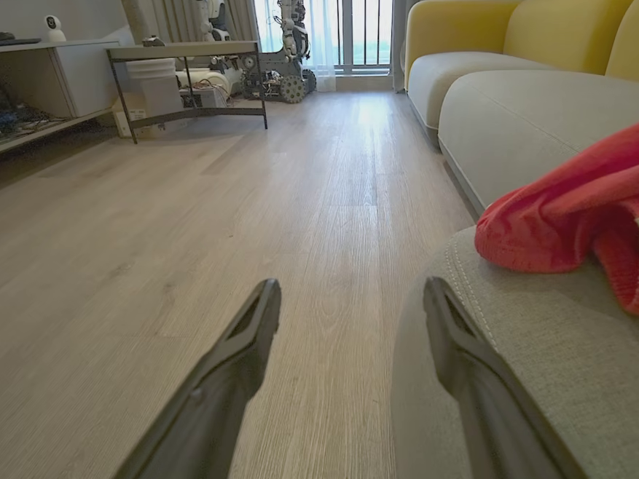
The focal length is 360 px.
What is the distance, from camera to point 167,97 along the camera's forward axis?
2126 mm

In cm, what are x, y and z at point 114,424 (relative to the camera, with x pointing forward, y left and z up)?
(57.4, 31.2, -28.3)

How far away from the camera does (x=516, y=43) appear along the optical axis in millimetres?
1999

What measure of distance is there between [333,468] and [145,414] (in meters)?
0.31

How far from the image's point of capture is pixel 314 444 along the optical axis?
1.696 ft

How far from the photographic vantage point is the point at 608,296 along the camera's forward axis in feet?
0.67

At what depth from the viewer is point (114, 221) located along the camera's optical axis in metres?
1.21

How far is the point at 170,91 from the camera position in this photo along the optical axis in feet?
7.02

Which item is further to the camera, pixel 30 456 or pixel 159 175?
pixel 159 175

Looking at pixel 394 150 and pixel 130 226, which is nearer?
pixel 130 226

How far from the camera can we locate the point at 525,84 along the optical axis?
944mm

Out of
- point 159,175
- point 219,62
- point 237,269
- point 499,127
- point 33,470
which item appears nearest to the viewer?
point 33,470

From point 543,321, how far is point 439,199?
3.362ft

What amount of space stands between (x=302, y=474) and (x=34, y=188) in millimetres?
1639

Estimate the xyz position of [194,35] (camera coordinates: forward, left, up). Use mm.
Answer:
(2966, 1018, 1677)

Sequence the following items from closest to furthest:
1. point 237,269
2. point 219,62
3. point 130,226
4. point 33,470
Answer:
point 33,470, point 237,269, point 130,226, point 219,62

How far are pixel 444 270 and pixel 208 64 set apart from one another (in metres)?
3.21

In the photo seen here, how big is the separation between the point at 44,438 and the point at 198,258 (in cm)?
48.7

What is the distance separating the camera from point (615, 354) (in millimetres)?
171

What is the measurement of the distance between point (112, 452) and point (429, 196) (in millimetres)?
1048

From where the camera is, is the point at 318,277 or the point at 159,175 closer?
the point at 318,277

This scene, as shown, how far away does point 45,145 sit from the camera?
2.12 metres

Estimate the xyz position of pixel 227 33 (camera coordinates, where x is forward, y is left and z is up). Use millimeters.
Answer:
(2989, 760, 1711)
